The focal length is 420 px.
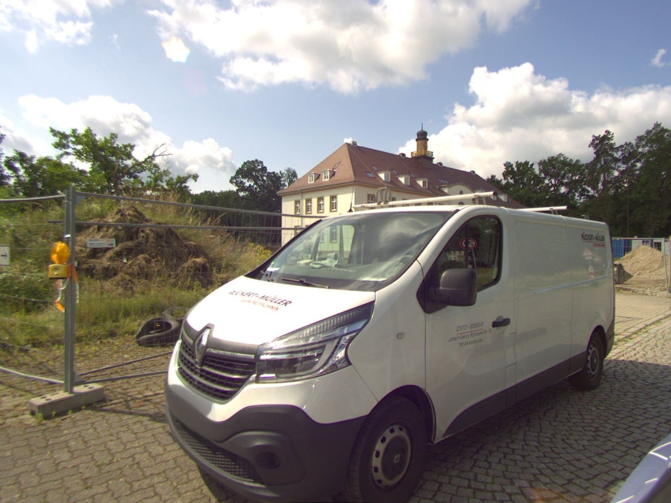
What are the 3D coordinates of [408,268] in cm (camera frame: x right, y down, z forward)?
(47, 11, 271)

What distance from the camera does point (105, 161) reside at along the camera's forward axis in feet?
191

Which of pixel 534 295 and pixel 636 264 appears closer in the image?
pixel 534 295

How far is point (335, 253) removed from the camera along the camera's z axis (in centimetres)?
346

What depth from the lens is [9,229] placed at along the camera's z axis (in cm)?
925

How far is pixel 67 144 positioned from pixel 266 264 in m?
64.9

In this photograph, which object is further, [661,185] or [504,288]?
[661,185]

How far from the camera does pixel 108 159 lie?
58494 millimetres

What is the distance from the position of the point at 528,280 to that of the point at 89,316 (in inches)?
258

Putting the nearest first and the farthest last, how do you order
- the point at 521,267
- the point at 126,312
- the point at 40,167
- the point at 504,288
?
the point at 504,288, the point at 521,267, the point at 126,312, the point at 40,167

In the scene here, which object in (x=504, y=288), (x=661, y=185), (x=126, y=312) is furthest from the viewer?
(x=661, y=185)

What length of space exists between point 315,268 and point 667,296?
49.6ft

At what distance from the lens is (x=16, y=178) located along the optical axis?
4229 cm

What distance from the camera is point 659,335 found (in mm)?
7691

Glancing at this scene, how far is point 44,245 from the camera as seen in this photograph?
901 centimetres

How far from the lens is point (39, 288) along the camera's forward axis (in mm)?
7963

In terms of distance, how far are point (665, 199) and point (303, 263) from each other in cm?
9065

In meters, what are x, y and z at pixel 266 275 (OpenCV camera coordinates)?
(-0.60, 0.20, 3.62)

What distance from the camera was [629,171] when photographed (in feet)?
257

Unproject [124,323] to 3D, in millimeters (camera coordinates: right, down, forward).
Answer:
(-3506, 1147, 6861)

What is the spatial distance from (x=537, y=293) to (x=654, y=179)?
87.9 metres

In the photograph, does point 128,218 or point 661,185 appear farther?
point 661,185

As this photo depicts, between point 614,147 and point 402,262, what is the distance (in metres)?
95.5
